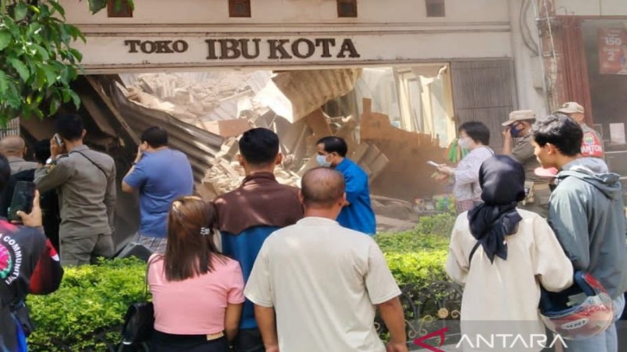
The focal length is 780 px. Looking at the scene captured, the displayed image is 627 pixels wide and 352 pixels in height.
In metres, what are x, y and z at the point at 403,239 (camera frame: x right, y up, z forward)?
(0.87, -0.61, 7.49)

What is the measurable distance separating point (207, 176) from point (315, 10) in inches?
152

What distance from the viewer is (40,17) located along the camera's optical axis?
461 cm

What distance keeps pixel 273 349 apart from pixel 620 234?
6.50ft

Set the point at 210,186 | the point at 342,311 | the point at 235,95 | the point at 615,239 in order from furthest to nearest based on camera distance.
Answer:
1. the point at 235,95
2. the point at 210,186
3. the point at 615,239
4. the point at 342,311

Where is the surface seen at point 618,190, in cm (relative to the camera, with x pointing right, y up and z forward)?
(164, -8, 420)

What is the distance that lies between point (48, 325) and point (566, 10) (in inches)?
306

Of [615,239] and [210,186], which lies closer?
[615,239]

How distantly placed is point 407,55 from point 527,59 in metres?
1.58

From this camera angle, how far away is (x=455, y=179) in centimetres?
764

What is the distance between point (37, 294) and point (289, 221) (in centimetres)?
132

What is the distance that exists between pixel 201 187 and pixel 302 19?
3854mm

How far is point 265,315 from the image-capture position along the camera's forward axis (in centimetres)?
370

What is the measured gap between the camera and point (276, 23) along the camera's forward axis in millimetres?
9336

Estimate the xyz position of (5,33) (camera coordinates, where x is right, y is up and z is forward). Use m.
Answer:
(-1.62, 0.75, 4.11)

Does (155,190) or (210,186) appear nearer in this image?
(155,190)

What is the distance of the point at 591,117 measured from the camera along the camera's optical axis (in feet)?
33.3

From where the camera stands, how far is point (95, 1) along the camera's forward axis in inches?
191

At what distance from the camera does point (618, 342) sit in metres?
5.64

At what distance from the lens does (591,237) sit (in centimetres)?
412

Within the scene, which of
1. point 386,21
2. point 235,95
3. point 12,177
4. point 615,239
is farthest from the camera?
point 235,95

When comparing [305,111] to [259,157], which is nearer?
[259,157]

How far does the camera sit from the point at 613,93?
1055cm
